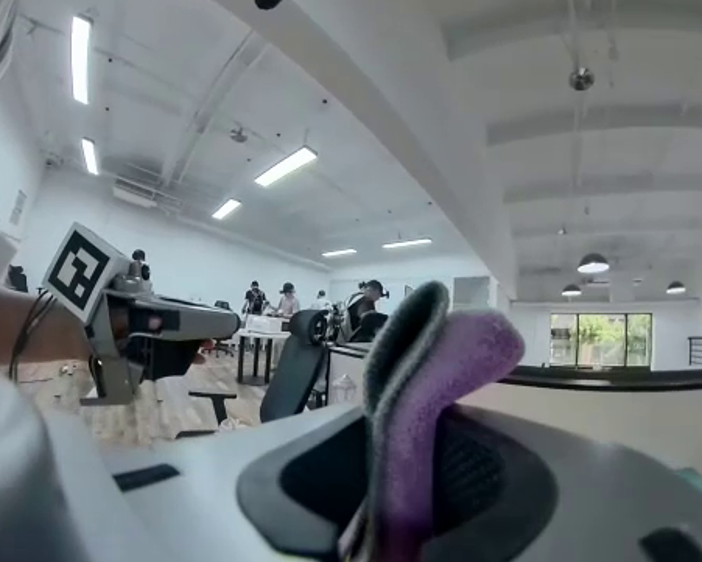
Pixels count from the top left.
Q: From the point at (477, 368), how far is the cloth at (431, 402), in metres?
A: 0.02 m
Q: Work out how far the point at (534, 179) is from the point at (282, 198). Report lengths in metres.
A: 4.86 m
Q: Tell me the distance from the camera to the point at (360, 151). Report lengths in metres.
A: 3.37 m
